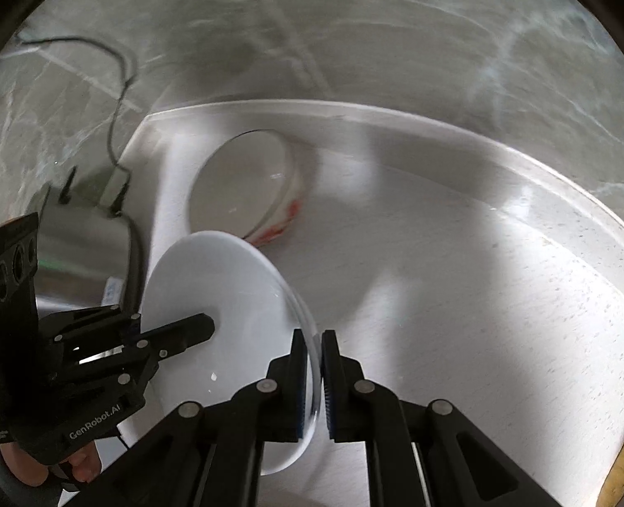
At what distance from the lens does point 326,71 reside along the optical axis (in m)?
0.15

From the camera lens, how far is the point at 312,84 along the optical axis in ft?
0.57

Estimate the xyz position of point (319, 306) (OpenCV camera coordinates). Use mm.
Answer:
(5, 40, 189)

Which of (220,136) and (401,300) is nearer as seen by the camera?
(401,300)

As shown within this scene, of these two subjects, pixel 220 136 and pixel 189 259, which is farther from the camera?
pixel 220 136

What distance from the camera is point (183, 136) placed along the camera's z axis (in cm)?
35.8

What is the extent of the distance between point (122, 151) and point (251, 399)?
506 mm

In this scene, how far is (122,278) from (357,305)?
0.29 metres

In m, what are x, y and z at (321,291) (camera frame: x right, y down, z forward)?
(0.007, 0.029, 0.192)

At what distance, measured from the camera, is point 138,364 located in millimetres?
101

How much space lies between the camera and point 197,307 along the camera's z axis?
14.8cm

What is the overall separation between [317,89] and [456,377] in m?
0.24

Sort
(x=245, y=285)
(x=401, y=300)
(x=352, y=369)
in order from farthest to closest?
1. (x=401, y=300)
2. (x=245, y=285)
3. (x=352, y=369)

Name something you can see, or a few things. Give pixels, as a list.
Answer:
- steel appliance (83,242)

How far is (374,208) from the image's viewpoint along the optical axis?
0.19 meters

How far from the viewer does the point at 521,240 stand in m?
0.13

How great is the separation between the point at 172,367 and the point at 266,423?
12.8 centimetres

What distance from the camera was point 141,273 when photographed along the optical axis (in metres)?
0.29
